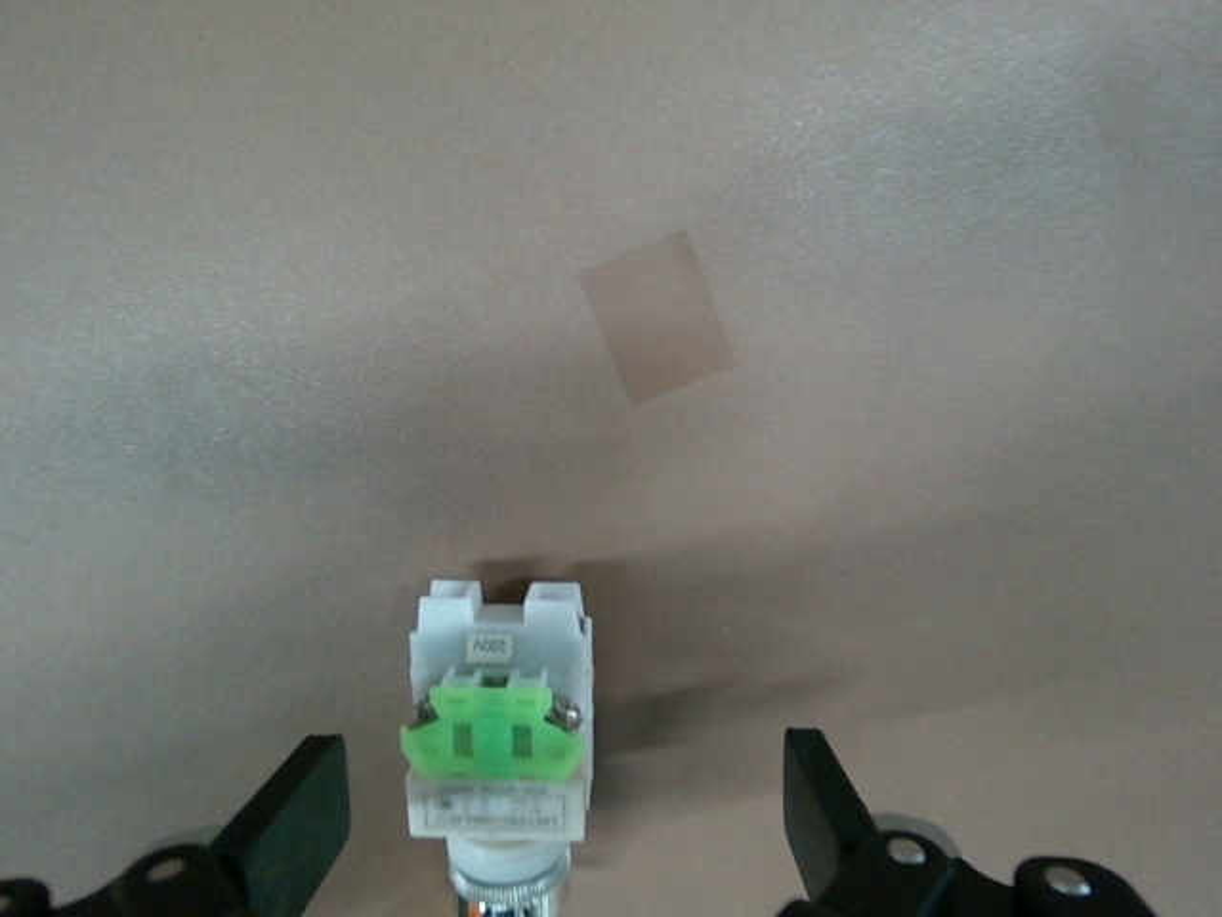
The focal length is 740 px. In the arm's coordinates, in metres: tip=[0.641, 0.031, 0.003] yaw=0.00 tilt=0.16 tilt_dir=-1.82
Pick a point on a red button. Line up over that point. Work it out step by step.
Red button: pixel (493, 734)
Spot straight below the gripper: (570, 746)
Offset right in the image ≈ -0.013 m
Offset up in the image ≈ 0.013 m
Image right, in the arm's axes = (cos(yaw), sin(yaw)) = (cos(0.00), sin(0.00)) = (1.000, 0.000)
Image up, in the arm's axes = (-sin(yaw), cos(yaw)) = (0.000, 1.000)
Move = offset right · image right + offset up · image up = -0.013 · (1.000, 0.000) + 0.013 · (0.000, 1.000) = (-0.013, 0.013) m
Target = tip + move = (0.641, 0.031) + (-0.013, 0.013) = (0.628, 0.044) m
Length of the move = √((-0.013)² + 0.013²) = 0.018 m
Lined up already (within 0.02 m)? 0.018 < 0.02, so yes
